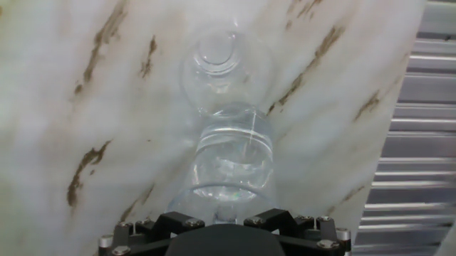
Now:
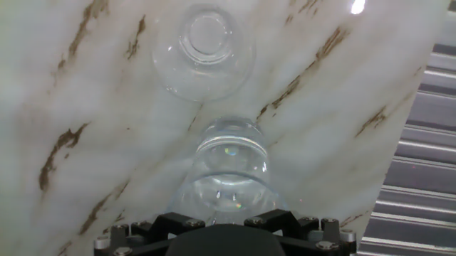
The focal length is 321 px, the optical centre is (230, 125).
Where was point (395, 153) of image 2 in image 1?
[389, 130]
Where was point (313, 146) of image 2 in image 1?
[318, 134]
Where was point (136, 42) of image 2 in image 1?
[149, 61]
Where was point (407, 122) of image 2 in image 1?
[399, 102]
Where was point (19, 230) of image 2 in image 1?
[52, 245]
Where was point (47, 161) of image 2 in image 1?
[73, 179]
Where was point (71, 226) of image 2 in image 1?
[102, 234]
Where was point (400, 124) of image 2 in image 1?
[392, 104]
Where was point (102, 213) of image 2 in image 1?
[131, 218]
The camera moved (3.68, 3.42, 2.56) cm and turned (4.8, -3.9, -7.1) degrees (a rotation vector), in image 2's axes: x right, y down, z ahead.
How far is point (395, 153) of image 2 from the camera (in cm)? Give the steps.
Same point in image 1: (389, 130)
Lens distortion: small
With the camera's turn undone = (389, 130) rotated by (-4.8, 3.9, 7.1) degrees = (415, 180)
Disparity in y = 180 - 153 = 27 px
Pixels from centre = 180 - 125 = 55 px
Depth = (focal length · move down - pixels from centre · move ahead) / disparity = (321 · 3.42 - 55 · 2.56) / 27 = (1097.82 - 140.8) / 27 = 957.02 / 27 = 35.4 cm
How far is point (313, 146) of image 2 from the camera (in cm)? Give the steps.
Same point in image 1: (318, 134)
Lens distortion: small
With the camera's turn undone = (318, 134) rotated by (-4.8, 3.9, 7.1) degrees = (339, 174)
Disparity in y = 174 - 146 = 28 px
Pixels from centre = 174 - 125 = 49 px
Depth = (focal length · move down - pixels from centre · move ahead) / disparity = (321 · 3.42 - 49 · 2.56) / 28 = (1097.82 - 125.44) / 28 = 972.38 / 28 = 34.7 cm
